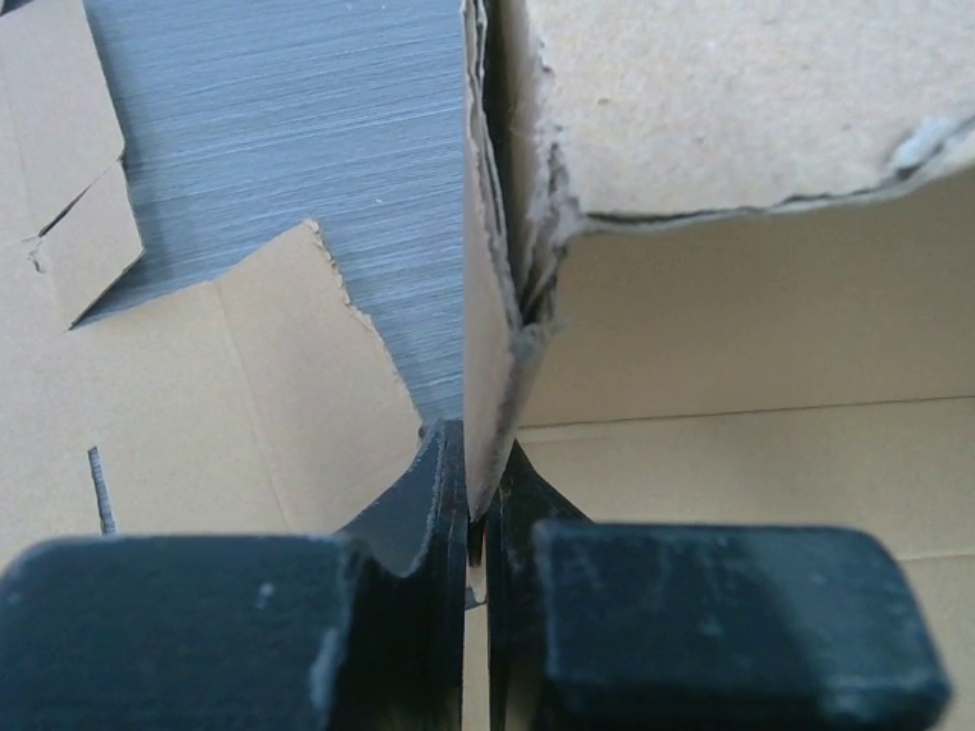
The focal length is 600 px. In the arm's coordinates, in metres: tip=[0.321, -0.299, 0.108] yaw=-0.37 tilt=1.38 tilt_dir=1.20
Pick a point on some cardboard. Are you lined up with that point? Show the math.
Cardboard: at (811, 387)
Where the gripper would land if it went straight down: (475, 527)
Offset right in the image ≈ 0.123 m
Offset up in the image ≈ 0.043 m
Image right, in the arm's axes = (cos(yaw), sin(yaw)) = (cos(-0.37), sin(-0.37)) = (0.932, -0.362)
Image up, in the arm's axes = (-sin(yaw), cos(yaw)) = (0.362, 0.932)
Move = offset right × image right + offset up × image up = 0.123 × (0.932, -0.362) + 0.043 × (0.362, 0.932) = (0.130, -0.004) m
New position = tip + move = (0.321, -0.299) + (0.130, -0.004) = (0.451, -0.303) m
Length of the move = √(0.130² + (-0.004)²) = 0.130 m
Lined up (within 0.02 m)? 0.130 ≥ 0.02, so no
